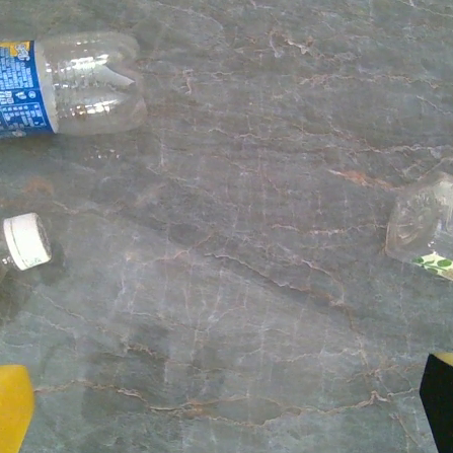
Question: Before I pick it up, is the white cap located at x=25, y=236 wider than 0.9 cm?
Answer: yes

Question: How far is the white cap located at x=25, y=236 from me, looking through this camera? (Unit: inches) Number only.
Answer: 8.5

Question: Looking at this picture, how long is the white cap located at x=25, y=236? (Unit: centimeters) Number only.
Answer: 2.9

